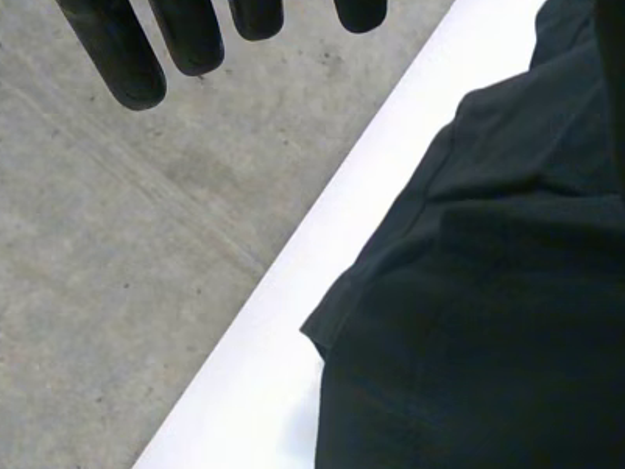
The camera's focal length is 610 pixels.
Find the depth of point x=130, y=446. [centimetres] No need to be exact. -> 48
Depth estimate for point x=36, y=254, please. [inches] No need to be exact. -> 18
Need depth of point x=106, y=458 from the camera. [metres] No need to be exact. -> 0.48
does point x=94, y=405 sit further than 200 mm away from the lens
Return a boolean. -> True
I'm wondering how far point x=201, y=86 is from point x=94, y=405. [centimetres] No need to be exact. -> 27
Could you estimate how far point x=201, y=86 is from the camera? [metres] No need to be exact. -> 0.54
